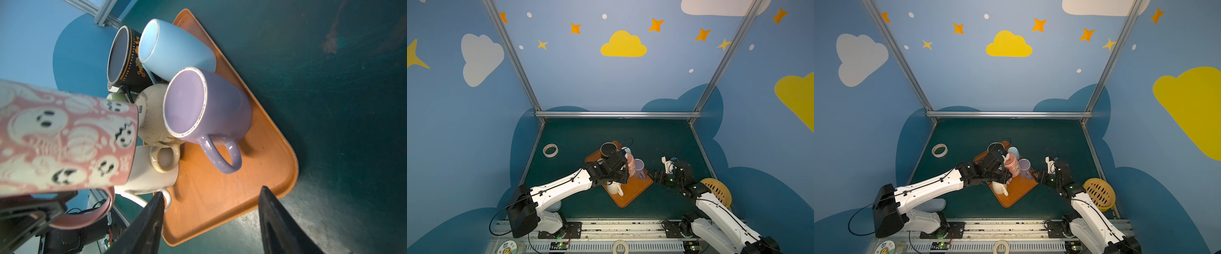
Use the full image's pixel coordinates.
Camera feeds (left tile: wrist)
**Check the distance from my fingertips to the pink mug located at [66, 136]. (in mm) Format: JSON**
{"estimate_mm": 123}

